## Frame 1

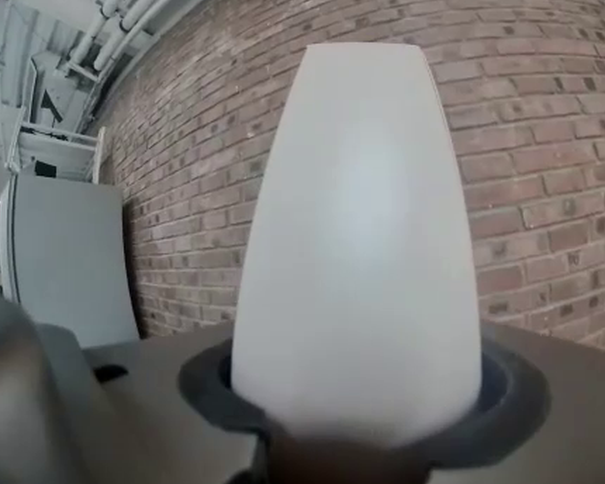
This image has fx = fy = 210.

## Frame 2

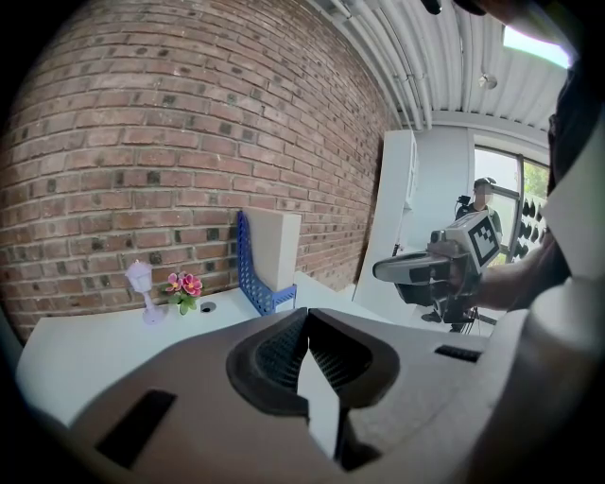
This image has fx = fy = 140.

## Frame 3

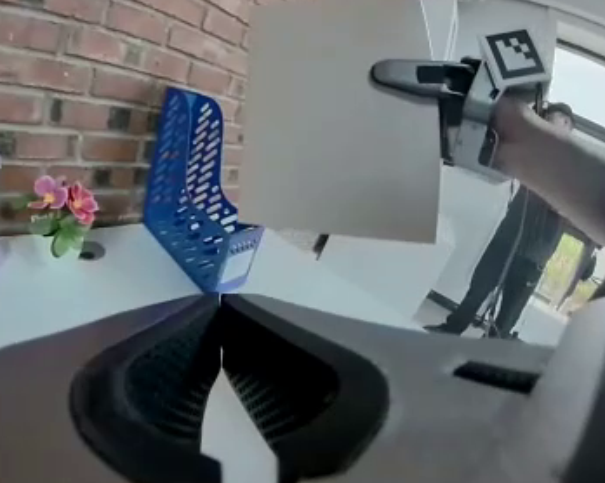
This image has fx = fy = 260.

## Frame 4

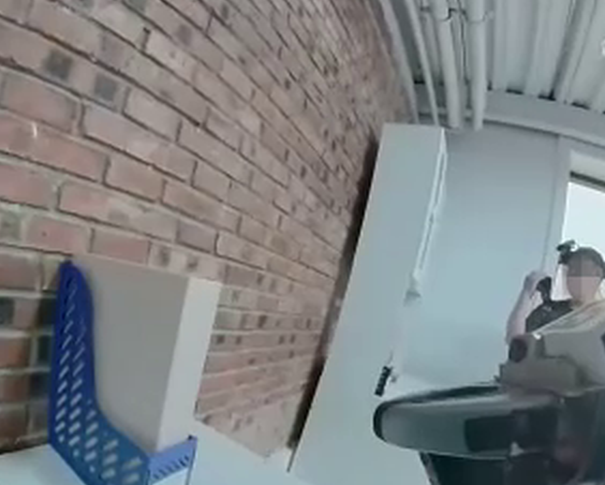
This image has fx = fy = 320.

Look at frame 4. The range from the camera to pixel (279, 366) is 1104 mm.
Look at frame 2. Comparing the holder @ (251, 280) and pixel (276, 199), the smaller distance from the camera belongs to the holder @ (251, 280).
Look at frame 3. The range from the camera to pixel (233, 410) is 292 mm.
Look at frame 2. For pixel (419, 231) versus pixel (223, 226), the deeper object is pixel (419, 231).
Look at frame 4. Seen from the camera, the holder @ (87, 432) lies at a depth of 310 mm.
